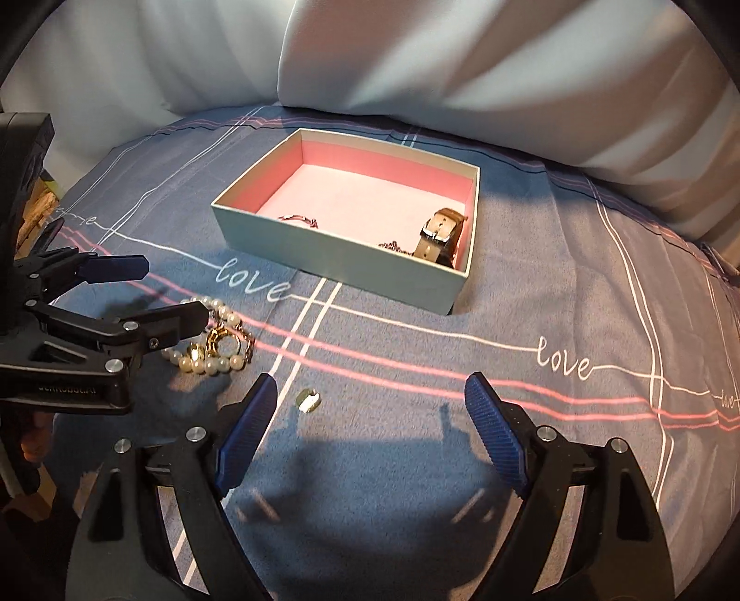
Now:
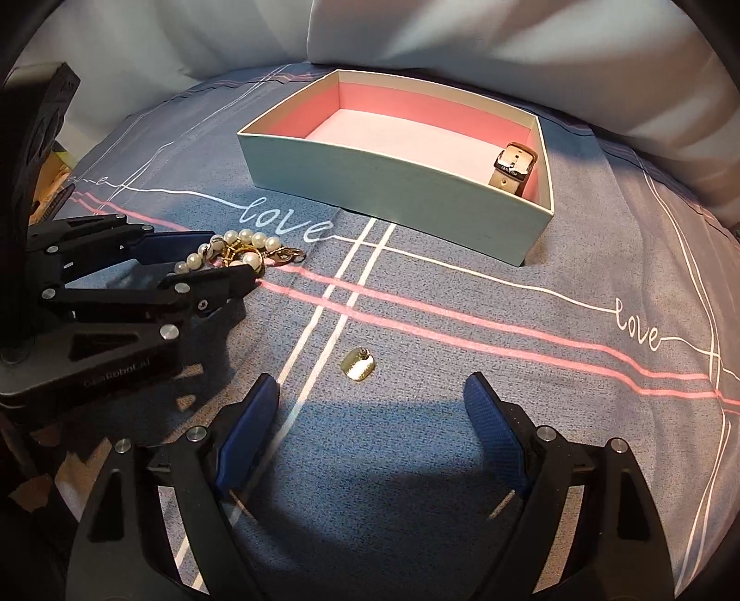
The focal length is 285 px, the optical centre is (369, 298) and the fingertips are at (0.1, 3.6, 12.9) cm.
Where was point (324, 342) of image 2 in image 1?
[283, 383]
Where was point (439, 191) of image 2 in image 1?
[374, 259]
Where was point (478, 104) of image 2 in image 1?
[425, 159]
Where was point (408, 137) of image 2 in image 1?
[358, 198]
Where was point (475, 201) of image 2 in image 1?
[403, 268]
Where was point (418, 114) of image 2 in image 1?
[371, 170]
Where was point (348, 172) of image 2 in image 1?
[303, 243]
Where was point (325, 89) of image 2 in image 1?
[289, 149]
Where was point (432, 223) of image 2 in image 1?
[370, 284]
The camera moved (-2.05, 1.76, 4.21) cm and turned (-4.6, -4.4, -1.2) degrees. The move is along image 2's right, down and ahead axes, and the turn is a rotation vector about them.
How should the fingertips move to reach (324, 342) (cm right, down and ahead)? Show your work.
In image 1: (283, 383)
Lens distortion: too large to triangulate
Depth ≈ 13.2 cm
Right of the camera = (x - centre x) × depth / focal length = (324 - 369) × 13.2 / 285 = -2.1 cm
Down from the camera = (y - centre y) × depth / focal length = (342 - 298) × 13.2 / 285 = 2.0 cm
From the fingertips = (right, down, depth) - fingertips = (-2.1, 2.0, 13.2) - (0.1, 3.6, 12.9) = (-2.2, -1.6, 0.3) cm
Would the fingertips close on that exact spot? maybe
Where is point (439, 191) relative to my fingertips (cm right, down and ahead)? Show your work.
In image 1: (374, 259)
Lens distortion: too large to triangulate
Depth ≈ 13.9 cm
Right of the camera ≈ 3.7 cm
Down from the camera ≈ -5.7 cm
From the fingertips = (right, down, depth) - fingertips = (3.7, -5.7, 13.9) - (0.1, 3.6, 12.9) = (3.6, -9.3, 1.0) cm
Would the fingertips close on that exact spot? no
